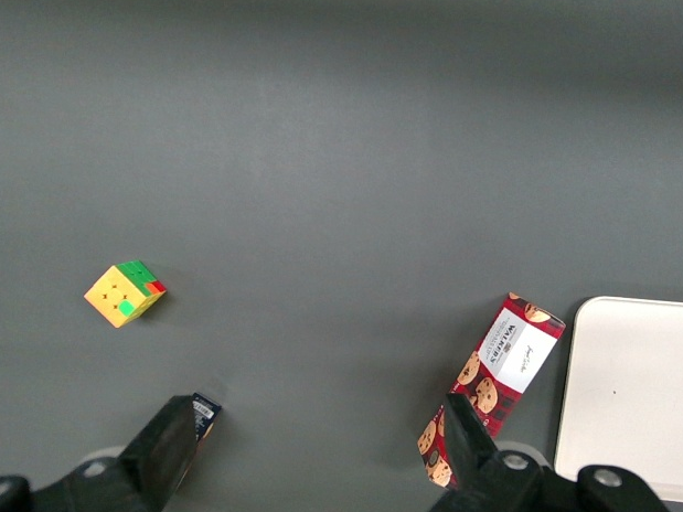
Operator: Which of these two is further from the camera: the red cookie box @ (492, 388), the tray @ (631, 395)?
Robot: Comparing how far the red cookie box @ (492, 388) and the tray @ (631, 395) are from the camera, the farther is the tray.
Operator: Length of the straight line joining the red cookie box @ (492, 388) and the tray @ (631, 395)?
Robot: From the red cookie box @ (492, 388) to the tray @ (631, 395) it is 9.0 inches.
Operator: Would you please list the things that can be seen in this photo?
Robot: There is a puzzle cube, a red box with cookies pictured on it, a white tray-like object, a partly hidden dark package, and black gripper fingers on a grey surface.
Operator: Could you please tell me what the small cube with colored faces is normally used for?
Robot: Solving as a puzzle
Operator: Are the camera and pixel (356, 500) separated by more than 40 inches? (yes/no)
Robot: no
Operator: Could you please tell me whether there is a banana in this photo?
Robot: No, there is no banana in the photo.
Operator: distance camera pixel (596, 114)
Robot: The picture puts pixel (596, 114) at a depth of 20.3 inches.
